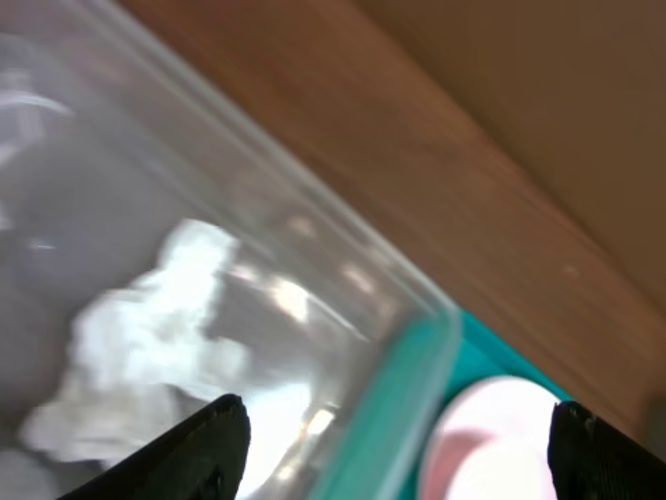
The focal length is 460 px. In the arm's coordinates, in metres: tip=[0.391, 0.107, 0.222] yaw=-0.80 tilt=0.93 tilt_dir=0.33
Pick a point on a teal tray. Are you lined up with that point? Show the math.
Teal tray: at (488, 359)
Spot straight below the gripper: (213, 419)
Offset right in the image ≈ 0.221 m
Offset up in the image ≈ 0.054 m
Image right, in the arm's axes = (cos(yaw), sin(yaw)) = (cos(-0.80), sin(-0.80)) = (0.697, -0.717)
Image up, in the arm's axes = (-sin(yaw), cos(yaw)) = (0.717, 0.697)
Move = offset right * image right + offset up * image up = 0.221 * (0.697, -0.717) + 0.054 * (0.717, 0.697) = (0.193, -0.121) m
Target = tip + move = (0.391, 0.107) + (0.193, -0.121) = (0.584, -0.014) m
Length of the move = sqrt(0.193^2 + (-0.121)^2) = 0.228 m
Lined up (within 0.02 m)? 0.228 >= 0.02, so no
